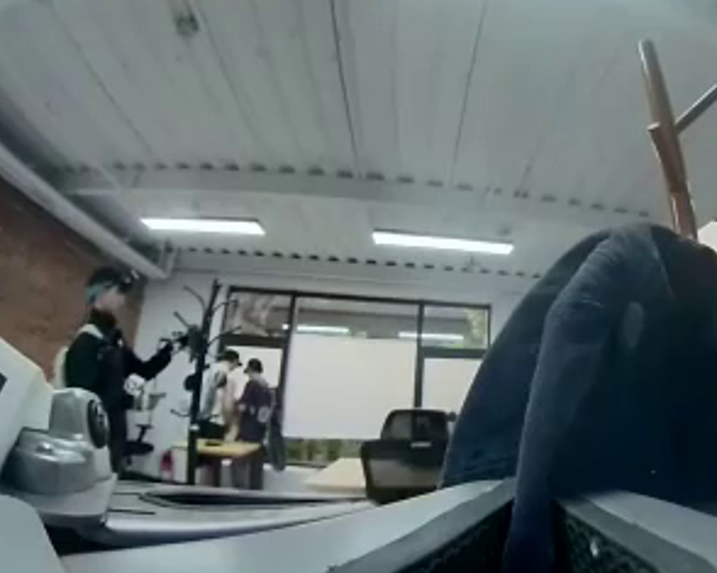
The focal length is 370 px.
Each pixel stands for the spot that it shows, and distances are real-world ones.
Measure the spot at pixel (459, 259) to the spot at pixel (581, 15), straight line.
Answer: 304 centimeters
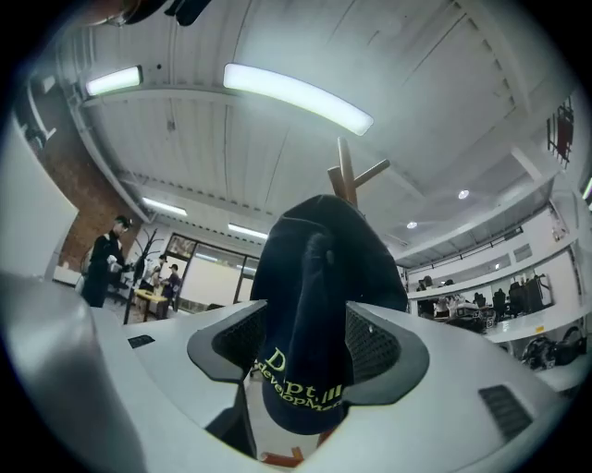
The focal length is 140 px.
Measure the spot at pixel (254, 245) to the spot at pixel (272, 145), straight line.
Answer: 318 centimeters
